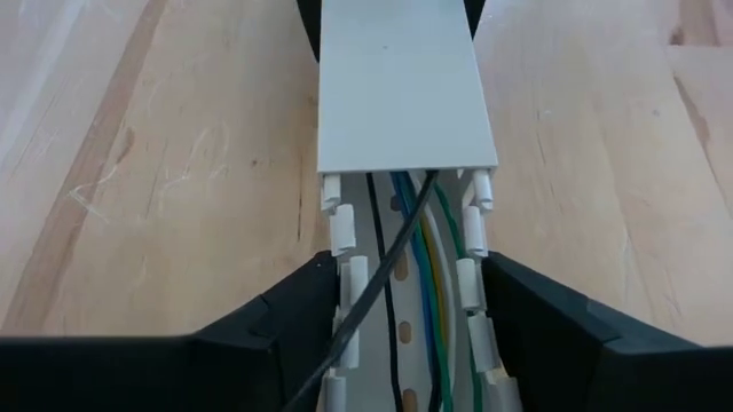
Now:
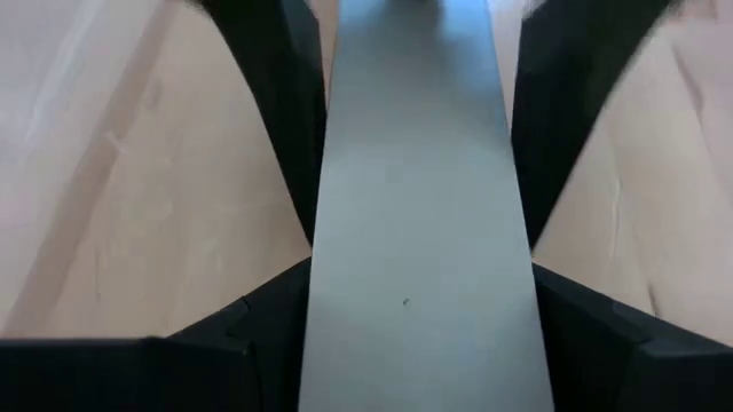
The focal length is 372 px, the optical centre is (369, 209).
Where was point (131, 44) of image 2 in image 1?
[97, 85]
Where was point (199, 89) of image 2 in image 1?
[174, 136]
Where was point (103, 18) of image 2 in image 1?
[66, 56]
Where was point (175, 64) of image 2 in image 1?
[147, 108]
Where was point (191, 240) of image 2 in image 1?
[170, 316]
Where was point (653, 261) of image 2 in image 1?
[675, 320]
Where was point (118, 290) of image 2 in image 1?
hidden
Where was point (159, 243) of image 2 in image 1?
[135, 321]
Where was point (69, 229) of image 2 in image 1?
[32, 308]
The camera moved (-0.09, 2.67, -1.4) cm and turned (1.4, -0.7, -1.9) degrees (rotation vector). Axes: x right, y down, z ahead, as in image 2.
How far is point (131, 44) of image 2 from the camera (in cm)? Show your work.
Match in image 1: (97, 85)
Lens distortion: small
With the camera's turn undone = (97, 85) rotated by (-1.4, 0.7, 1.9) degrees = (110, 87)
Parallax in y = 87 - 44 = 43 px
Pixels from centre = 87 - 209 = -122 px
Depth = (focal length * move down - pixels from centre * move ahead) / parallax = (372 * 2.67 - (-122) * (-1.4)) / 43 = (993.24 - 170.8) / 43 = 822.44 / 43 = 19.1 cm
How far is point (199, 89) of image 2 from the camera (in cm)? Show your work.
Match in image 1: (174, 136)
Lens distortion: small
With the camera's turn undone = (174, 136) rotated by (-1.4, 0.7, 1.9) degrees = (183, 140)
Parallax in y = 140 - 89 = 51 px
Pixels from centre = 140 - 209 = -69 px
Depth = (focal length * move down - pixels from centre * move ahead) / parallax = (372 * 2.67 - (-69) * (-1.4)) / 51 = (993.24 - 96.6) / 51 = 896.64 / 51 = 17.6 cm
